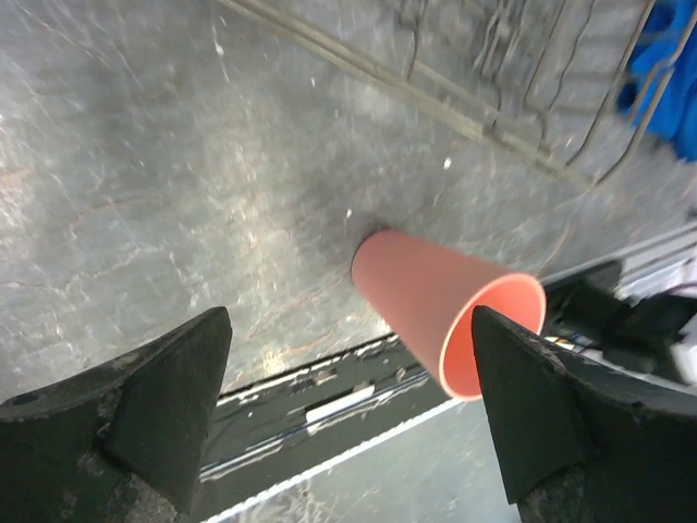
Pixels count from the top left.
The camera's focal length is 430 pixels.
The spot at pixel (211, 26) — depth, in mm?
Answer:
235
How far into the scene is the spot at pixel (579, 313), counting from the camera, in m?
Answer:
0.49
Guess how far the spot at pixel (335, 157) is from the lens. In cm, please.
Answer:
30
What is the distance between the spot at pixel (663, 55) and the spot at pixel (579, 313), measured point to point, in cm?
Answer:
28
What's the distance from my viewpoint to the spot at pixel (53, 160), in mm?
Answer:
222
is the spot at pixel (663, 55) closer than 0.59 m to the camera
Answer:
Yes
